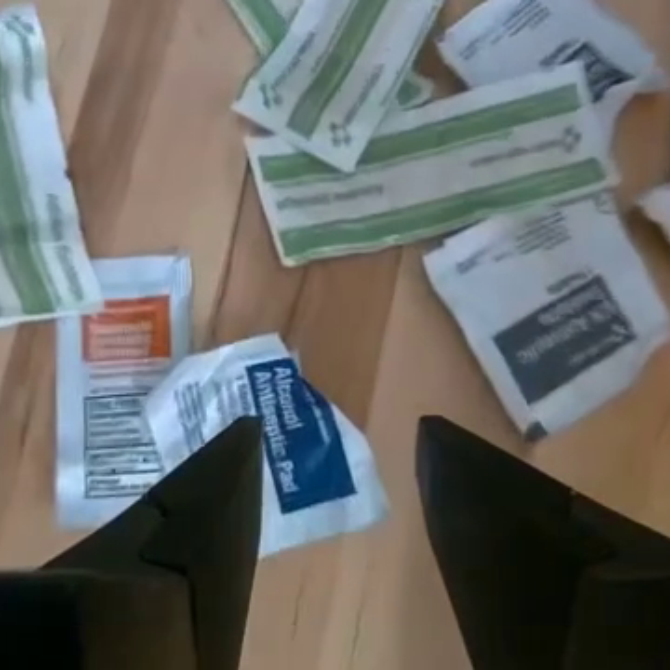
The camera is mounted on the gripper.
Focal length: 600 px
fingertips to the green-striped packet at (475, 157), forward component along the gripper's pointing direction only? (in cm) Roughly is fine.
7
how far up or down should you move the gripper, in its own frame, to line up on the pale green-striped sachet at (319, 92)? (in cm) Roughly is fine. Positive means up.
6
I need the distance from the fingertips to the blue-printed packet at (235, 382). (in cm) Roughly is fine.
4
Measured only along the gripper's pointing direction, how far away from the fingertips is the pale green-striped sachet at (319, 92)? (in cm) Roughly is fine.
7
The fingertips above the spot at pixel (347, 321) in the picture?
no
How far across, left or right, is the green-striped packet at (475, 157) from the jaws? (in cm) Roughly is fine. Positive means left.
-4
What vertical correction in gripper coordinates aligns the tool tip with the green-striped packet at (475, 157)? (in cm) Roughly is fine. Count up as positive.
4
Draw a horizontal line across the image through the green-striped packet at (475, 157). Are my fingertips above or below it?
below
